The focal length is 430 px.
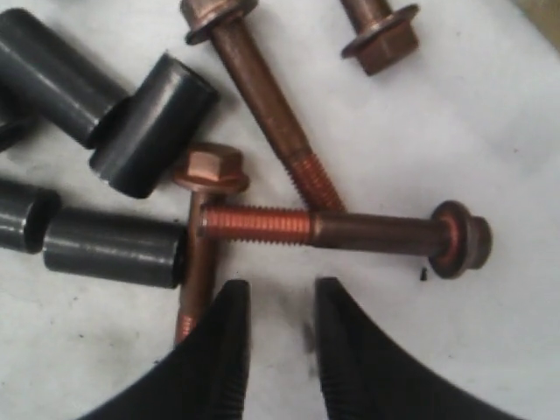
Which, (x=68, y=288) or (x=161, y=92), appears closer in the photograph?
(x=161, y=92)

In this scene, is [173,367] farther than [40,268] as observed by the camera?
No

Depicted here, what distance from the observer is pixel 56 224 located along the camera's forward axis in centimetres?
10.9

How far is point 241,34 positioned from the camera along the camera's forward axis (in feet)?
0.332

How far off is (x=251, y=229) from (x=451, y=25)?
0.072 metres

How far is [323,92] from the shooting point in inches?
4.49

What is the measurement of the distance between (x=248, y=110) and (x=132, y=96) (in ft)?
0.097

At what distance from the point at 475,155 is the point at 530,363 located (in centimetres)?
6.6

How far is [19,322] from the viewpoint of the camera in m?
0.129

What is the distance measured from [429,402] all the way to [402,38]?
7.4cm

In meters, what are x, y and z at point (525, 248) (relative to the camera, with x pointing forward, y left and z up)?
(0.122, -0.069, -0.016)

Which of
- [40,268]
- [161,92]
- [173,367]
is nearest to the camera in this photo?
[173,367]

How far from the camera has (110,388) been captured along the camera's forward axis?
13.3cm

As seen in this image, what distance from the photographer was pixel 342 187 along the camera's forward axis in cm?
11.9

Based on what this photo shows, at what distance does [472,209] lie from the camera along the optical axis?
0.393 ft

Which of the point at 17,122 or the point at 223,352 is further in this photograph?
the point at 17,122

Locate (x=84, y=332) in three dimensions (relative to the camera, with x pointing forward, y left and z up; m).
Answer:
(0.129, 0.059, -0.042)

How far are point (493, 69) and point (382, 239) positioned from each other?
0.053 metres

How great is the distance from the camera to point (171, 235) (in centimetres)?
11.2

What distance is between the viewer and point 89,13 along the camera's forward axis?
11.1cm

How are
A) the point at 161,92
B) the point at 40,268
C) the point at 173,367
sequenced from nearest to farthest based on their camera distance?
the point at 173,367, the point at 161,92, the point at 40,268

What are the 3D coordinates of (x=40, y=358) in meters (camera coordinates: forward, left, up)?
(0.131, 0.073, -0.051)

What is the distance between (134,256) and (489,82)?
0.335 ft
